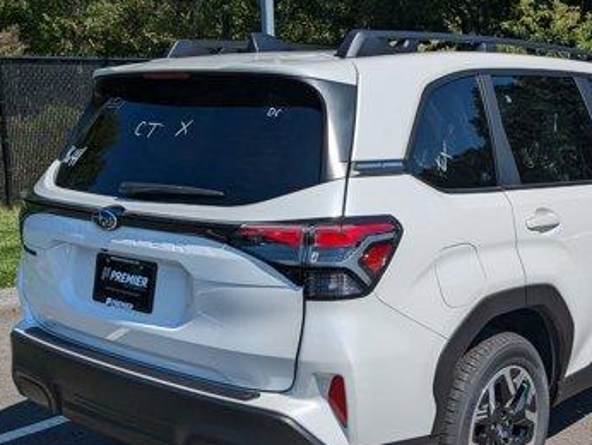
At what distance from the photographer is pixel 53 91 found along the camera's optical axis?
12247mm

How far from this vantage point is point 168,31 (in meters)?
20.3

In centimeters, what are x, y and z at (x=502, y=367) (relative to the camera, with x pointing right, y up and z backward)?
(78, -55, -333)

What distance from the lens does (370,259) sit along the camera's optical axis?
9.34ft

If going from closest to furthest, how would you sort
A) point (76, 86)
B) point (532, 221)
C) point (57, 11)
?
point (532, 221) < point (76, 86) < point (57, 11)

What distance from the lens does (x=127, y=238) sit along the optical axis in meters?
3.22

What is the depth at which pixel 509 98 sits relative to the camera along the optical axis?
367 centimetres

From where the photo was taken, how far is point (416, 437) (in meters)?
3.02

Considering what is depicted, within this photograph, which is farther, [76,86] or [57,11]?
[57,11]

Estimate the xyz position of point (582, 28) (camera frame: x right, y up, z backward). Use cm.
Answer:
(575, 390, -1762)

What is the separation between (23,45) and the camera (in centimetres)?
2453

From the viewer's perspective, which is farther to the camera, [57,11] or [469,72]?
[57,11]

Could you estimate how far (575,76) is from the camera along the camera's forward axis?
413 centimetres

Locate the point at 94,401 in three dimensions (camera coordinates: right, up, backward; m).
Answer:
(-0.72, -0.65, -3.31)

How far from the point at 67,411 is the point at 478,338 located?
159cm

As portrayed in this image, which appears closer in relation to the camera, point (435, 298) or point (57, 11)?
point (435, 298)

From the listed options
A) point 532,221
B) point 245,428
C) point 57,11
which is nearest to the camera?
point 245,428

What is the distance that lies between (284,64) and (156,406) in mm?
1260

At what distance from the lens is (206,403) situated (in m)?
2.92

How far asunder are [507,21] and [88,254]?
58.1 feet

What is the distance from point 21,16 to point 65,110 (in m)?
11.0

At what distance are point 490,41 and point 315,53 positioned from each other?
816 millimetres

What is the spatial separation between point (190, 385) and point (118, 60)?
9.78 m
